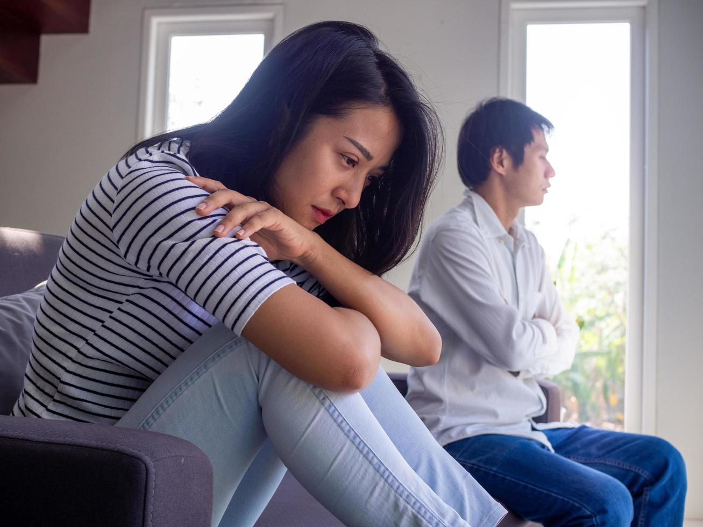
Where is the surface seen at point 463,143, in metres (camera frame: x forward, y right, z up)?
(2.15, 0.35, 0.38)

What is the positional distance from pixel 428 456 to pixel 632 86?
9.44ft

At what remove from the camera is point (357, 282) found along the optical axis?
108cm

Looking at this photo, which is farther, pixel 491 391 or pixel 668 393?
pixel 668 393

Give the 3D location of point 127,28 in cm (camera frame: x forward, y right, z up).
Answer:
(358, -117, 123)

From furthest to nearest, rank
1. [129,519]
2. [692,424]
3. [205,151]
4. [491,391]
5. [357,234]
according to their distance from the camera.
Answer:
[692,424], [491,391], [357,234], [205,151], [129,519]

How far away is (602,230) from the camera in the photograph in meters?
3.34

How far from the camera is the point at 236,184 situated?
3.66 ft

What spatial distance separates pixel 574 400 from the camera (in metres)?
3.33

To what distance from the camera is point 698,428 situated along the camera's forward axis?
121 inches

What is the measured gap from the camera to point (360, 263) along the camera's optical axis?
4.42 ft

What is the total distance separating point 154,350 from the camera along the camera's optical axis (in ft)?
3.24

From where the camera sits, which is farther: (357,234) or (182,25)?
(182,25)

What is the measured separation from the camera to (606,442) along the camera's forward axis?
1.81 metres

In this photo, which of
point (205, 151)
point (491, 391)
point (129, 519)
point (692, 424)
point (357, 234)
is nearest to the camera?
point (129, 519)

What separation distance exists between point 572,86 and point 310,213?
2.67 m

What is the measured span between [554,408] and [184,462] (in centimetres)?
141

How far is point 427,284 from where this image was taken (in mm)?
1850

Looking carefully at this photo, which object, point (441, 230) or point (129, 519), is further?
point (441, 230)

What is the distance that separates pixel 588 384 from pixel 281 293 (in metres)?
2.82

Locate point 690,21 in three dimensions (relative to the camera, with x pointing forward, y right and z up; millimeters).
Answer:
(3211, 1589, 1136)

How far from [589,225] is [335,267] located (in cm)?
257

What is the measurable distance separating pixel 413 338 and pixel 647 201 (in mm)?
2442
